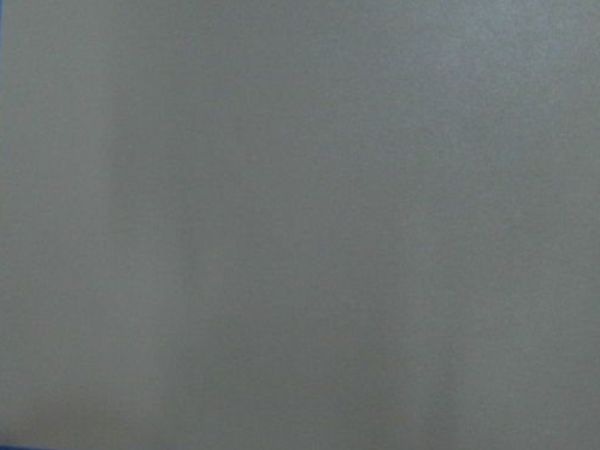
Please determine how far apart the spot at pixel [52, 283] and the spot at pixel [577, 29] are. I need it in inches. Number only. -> 11.7
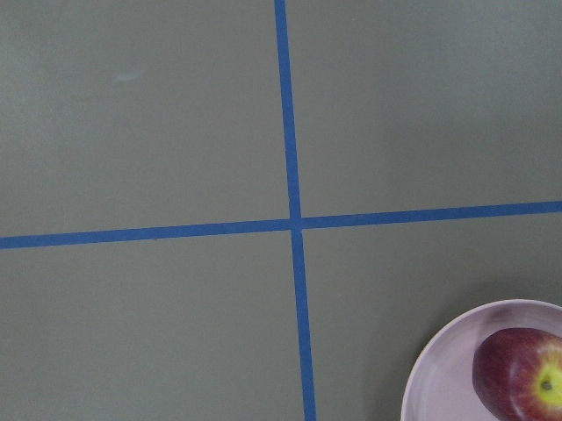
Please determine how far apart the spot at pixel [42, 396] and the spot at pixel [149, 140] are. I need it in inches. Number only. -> 9.4
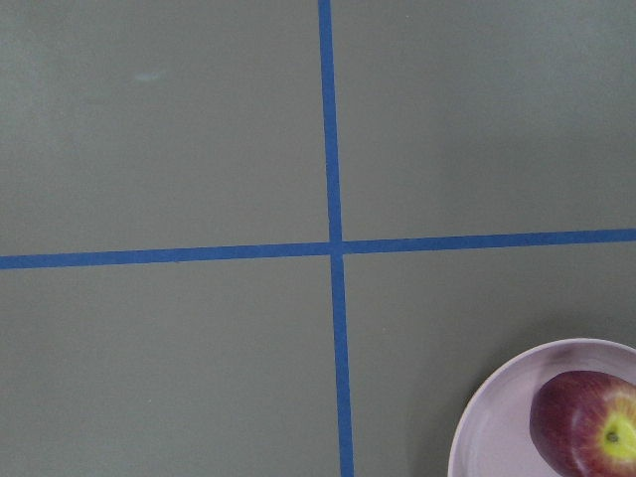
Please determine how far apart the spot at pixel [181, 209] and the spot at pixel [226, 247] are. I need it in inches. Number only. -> 1.8
